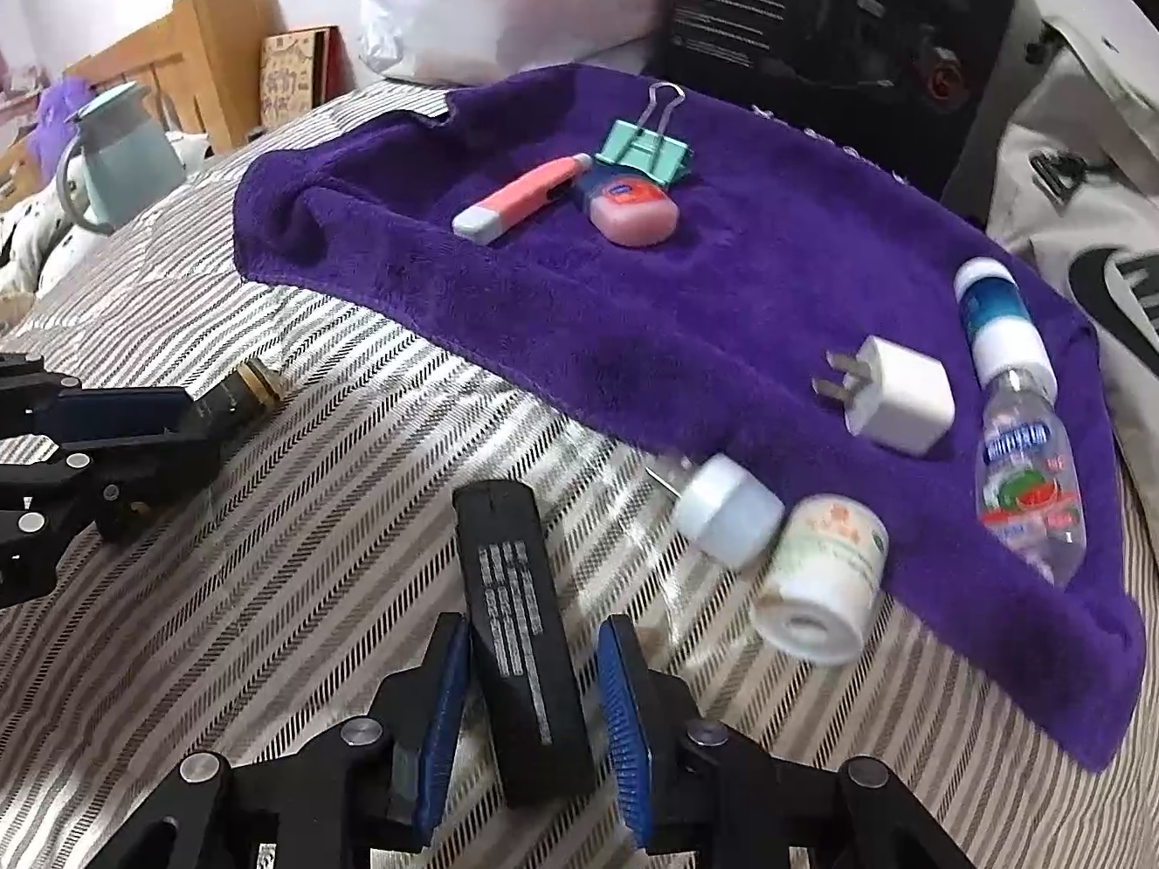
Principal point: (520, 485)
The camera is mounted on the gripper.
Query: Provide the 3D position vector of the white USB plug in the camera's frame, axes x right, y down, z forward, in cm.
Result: 4.6, 0.3, 12.0
